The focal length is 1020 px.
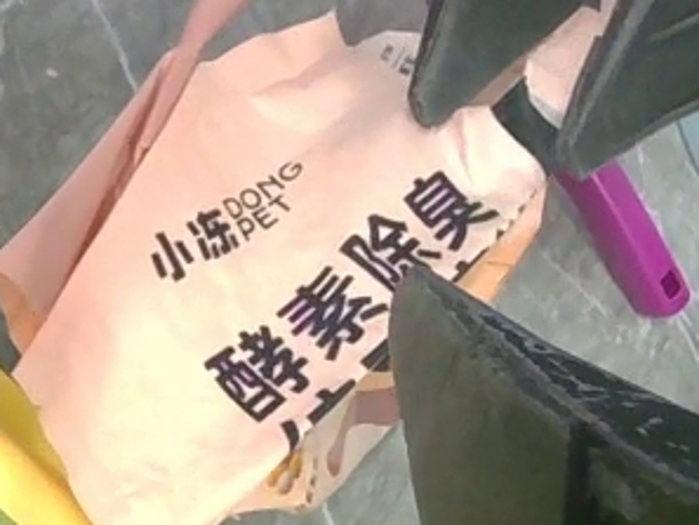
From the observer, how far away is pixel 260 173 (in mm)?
297

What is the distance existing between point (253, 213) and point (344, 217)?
2.6 cm

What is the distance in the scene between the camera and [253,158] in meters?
0.299

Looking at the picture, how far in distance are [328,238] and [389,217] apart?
0.020 meters

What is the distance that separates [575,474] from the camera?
3.52 inches

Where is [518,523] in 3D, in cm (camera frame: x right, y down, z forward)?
(1.5, 2.4, 10.3)

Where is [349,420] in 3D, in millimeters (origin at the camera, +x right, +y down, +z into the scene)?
(-2, 43, 292)

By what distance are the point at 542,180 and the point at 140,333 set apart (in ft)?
0.447

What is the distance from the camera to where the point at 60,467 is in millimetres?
250

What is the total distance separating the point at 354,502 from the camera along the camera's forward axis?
44.7 centimetres

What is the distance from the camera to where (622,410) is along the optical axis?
98 mm

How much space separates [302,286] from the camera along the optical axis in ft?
0.930

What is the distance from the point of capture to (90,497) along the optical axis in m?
0.229

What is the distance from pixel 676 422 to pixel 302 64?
0.808 feet

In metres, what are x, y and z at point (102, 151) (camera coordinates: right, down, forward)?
(-0.065, -0.029, 0.262)

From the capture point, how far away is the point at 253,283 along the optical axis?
11.02 inches
